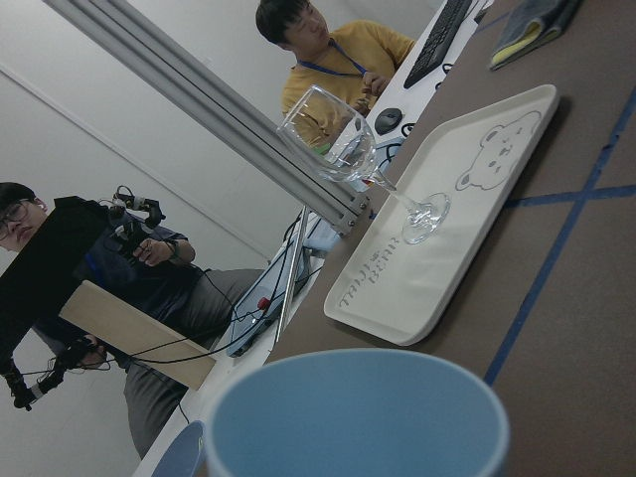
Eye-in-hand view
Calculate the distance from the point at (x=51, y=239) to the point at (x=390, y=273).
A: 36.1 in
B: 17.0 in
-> A
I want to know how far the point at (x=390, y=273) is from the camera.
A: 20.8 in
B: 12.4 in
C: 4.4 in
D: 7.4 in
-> A
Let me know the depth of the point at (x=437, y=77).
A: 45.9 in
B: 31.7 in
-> A
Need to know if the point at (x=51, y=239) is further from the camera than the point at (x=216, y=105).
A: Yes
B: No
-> A
